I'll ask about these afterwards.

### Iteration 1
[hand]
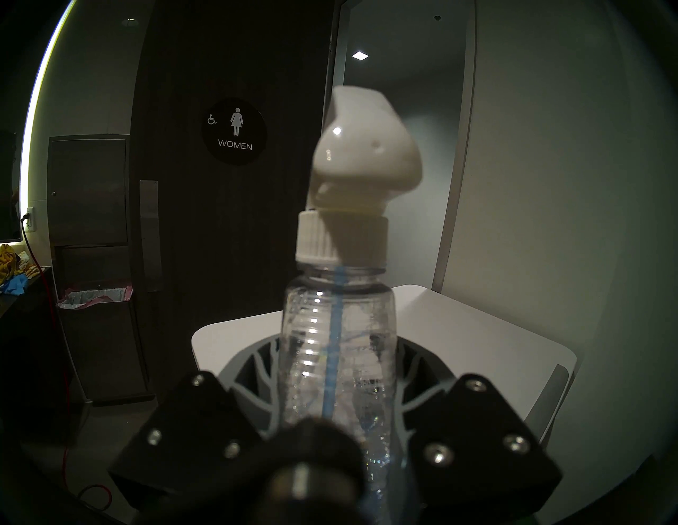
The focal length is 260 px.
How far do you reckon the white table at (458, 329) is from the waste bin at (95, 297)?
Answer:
~1.61 m.
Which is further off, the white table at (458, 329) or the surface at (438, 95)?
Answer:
The surface at (438, 95).
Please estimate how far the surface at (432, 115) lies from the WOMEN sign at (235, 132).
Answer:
~2.16 m.
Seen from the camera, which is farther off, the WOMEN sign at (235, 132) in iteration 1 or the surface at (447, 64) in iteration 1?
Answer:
The surface at (447, 64) in iteration 1.
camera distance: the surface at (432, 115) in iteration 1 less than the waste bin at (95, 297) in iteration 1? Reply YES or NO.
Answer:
NO.

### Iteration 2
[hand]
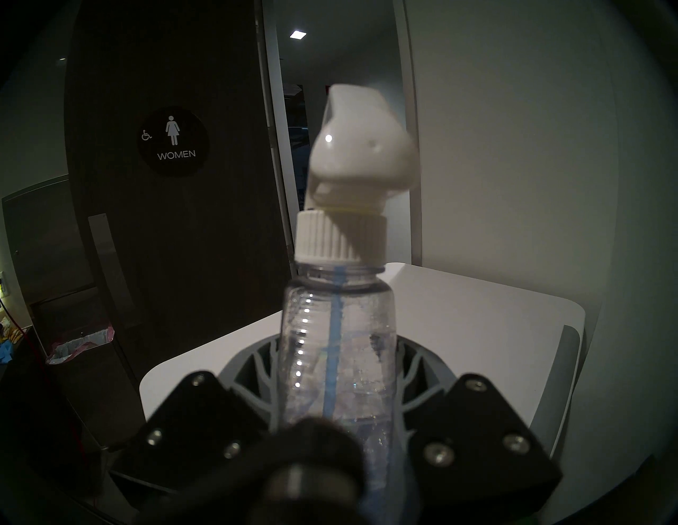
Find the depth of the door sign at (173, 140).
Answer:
~0.99 m.

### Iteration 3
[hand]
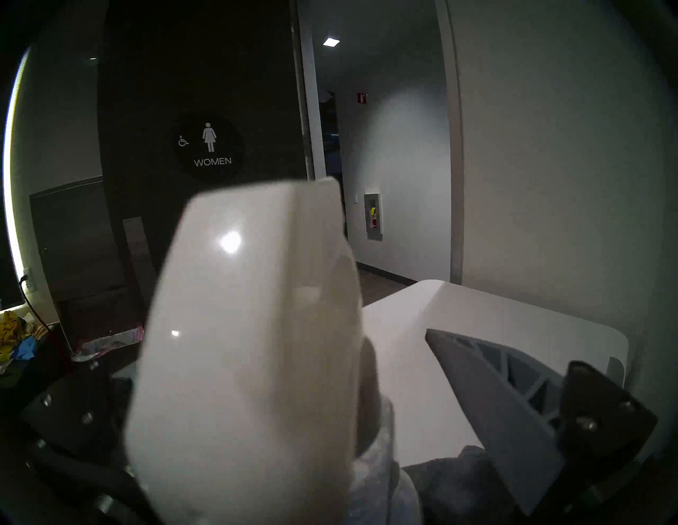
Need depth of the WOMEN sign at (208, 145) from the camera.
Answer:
~1.04 m.

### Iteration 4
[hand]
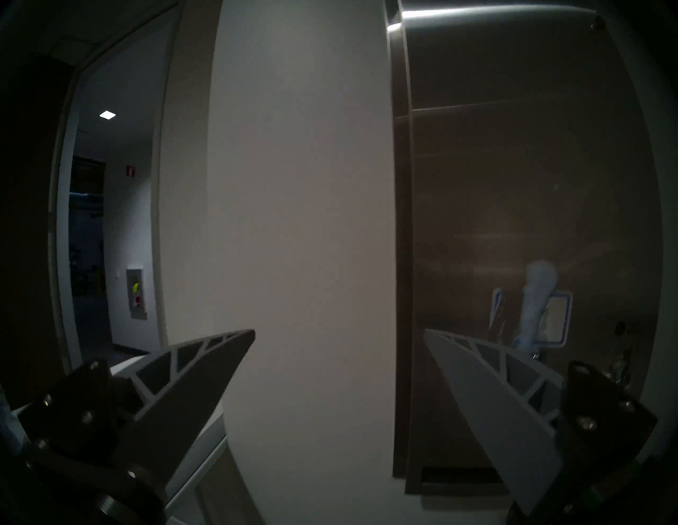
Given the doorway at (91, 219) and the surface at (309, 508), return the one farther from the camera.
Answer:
The doorway at (91, 219).
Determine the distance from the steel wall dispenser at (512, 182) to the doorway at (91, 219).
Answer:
~4.52 m.
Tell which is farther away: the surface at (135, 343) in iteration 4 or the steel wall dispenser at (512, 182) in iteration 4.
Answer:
The surface at (135, 343) in iteration 4.
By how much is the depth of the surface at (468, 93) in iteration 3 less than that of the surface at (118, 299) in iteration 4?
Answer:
2.45 m.
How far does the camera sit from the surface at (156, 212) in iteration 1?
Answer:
~1.03 m.
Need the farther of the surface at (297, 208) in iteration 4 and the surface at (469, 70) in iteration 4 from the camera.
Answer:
The surface at (297, 208) in iteration 4.
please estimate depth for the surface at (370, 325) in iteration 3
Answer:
~0.51 m.
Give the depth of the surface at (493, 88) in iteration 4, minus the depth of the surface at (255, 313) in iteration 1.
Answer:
-1.21 m.
